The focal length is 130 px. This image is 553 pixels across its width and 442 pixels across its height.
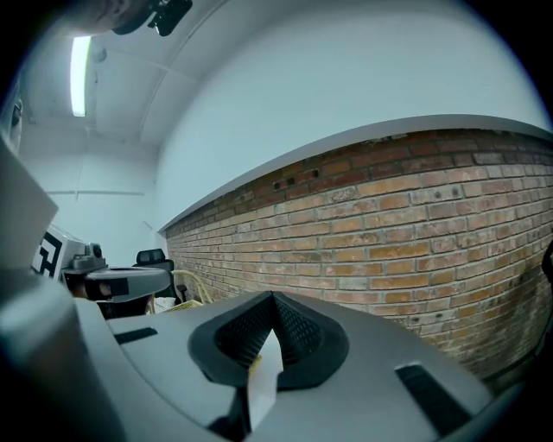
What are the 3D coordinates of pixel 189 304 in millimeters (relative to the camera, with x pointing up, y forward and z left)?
(-237, 337, 268)

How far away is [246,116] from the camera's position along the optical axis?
534 mm

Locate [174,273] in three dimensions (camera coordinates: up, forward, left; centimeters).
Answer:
(-10.1, 25.0, 22.9)

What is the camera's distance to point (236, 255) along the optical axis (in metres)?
0.817

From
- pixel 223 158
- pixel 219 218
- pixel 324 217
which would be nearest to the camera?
pixel 324 217

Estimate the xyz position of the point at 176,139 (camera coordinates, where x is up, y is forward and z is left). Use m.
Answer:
(1.101, 1.185, 1.193)

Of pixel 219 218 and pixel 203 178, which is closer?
pixel 203 178

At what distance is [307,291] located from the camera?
1.834ft

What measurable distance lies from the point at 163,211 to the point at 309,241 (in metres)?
1.846

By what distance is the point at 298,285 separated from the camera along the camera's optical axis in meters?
0.583

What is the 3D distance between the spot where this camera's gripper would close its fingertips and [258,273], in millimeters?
646

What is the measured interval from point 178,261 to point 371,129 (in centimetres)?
218.4

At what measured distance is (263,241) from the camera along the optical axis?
2.258 feet

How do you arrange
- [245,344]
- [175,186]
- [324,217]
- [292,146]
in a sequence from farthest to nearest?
[175,186]
[324,217]
[292,146]
[245,344]

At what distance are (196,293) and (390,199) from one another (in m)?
1.758

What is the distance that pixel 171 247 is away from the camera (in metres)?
1.707

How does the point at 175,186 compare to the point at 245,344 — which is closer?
the point at 245,344

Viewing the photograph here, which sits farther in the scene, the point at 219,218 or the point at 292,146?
the point at 219,218

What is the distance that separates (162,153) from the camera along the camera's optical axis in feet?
5.456

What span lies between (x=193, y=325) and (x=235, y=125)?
32.58 inches

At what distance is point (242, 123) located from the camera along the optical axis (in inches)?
21.75

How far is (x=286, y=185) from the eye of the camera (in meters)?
0.596

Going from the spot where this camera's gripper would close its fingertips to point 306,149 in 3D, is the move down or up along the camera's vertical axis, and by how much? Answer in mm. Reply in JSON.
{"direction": "up", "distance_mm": 341}

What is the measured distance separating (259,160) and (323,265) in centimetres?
51.3

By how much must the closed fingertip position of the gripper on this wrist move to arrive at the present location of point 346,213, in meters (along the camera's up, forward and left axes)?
(0.113, 0.354, -0.284)

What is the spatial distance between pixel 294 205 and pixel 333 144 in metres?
0.295

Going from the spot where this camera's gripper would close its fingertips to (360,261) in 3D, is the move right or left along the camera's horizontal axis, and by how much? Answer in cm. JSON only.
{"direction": "right", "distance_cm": 33.4}
